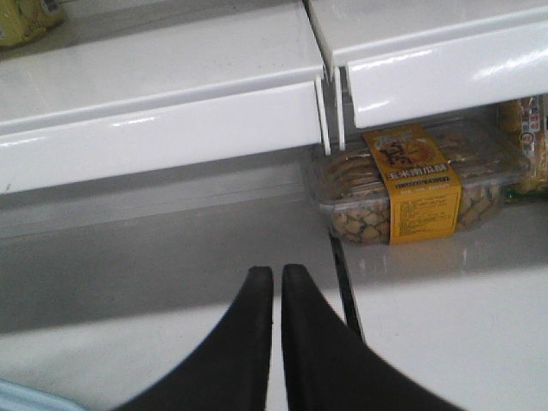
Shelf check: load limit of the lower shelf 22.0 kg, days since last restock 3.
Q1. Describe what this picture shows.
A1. A dark gripper reaches toward mostly empty white store shelves that hold a few packaged foods.

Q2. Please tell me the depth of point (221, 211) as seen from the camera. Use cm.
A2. 64.8

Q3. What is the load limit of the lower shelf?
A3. The load limit of the lower shelf is 22.0 kg.

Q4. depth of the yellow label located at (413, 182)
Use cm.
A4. 45.7

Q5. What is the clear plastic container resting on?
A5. The clear plastic container is resting on a white shelf.

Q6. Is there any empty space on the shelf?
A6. Yes, much of the shelf is empty.

